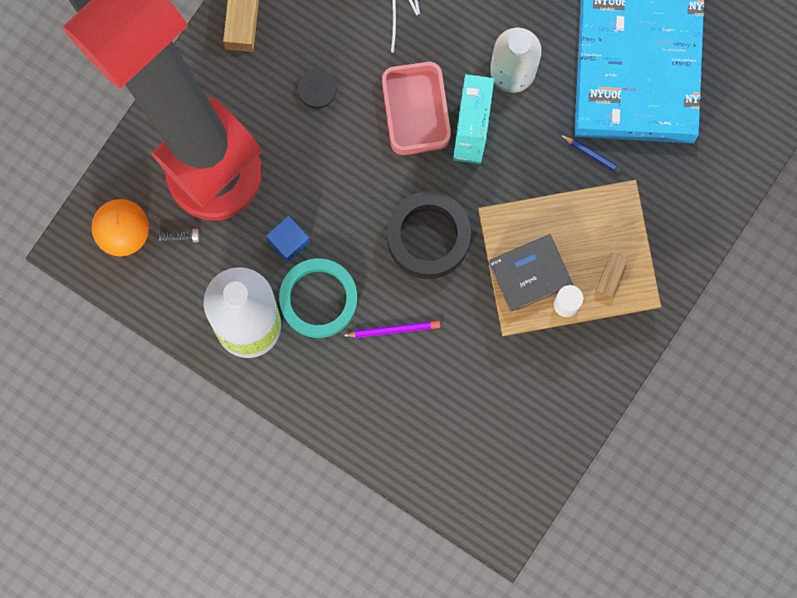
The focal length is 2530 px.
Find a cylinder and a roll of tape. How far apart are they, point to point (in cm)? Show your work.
Cylinder: pixel (568, 301), depth ≈ 327.5 cm
Roll of tape: pixel (304, 271), depth ≈ 337.7 cm
Offset in the image plane ≈ 34.7 cm
Depth offset = 337.7 − 327.5 = 10.2 cm
Distance = √(offset in the image plane² + depth offset²) = √(34.7² + 10.2²) = 36.2 cm
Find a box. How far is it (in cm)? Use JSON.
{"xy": [473, 119], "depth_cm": 324.9}
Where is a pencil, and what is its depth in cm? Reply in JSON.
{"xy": [594, 155], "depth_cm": 341.6}
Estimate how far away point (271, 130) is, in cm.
342.6
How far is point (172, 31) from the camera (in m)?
2.875
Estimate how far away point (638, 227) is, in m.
3.350
